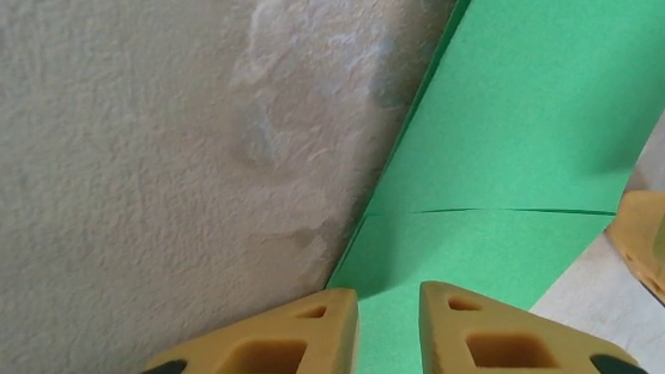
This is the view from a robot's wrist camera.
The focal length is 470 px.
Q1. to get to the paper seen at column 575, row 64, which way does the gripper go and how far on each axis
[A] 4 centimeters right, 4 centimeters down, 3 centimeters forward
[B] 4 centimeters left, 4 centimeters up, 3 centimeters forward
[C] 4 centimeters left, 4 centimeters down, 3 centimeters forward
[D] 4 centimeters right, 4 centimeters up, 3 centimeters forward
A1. D

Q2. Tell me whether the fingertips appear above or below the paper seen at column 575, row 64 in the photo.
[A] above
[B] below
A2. B

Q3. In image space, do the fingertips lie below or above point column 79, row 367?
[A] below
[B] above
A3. B

